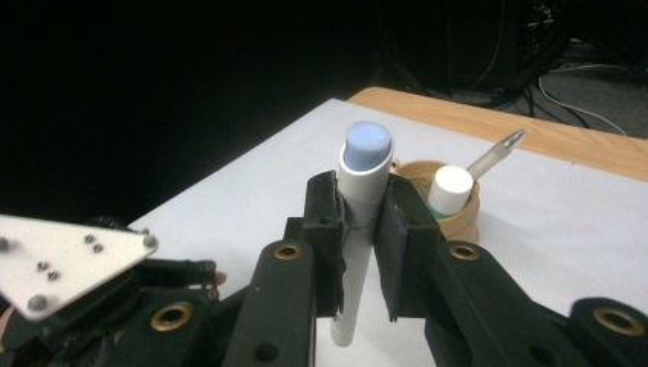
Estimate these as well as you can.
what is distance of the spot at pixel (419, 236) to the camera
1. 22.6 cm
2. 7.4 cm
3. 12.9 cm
2.
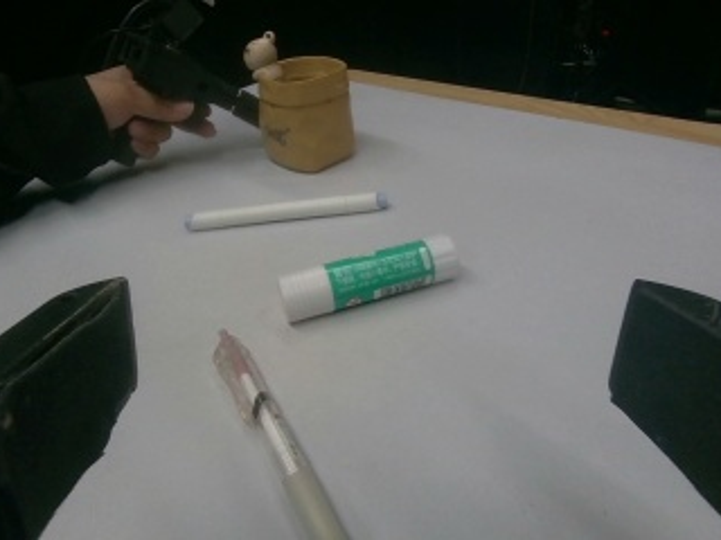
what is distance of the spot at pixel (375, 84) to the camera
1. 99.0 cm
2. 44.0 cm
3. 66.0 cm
3.
